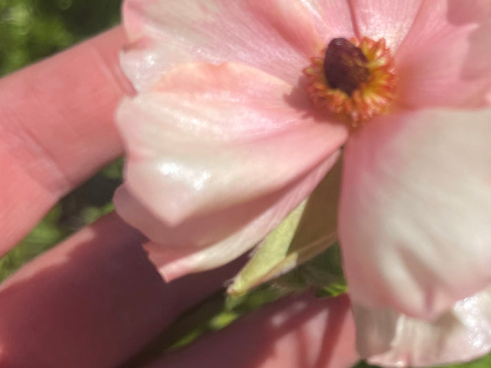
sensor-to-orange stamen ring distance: 17.0 cm
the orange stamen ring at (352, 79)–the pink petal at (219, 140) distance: 2.4 cm
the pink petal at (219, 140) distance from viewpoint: 16.6 cm
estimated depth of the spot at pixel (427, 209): 15.2 cm
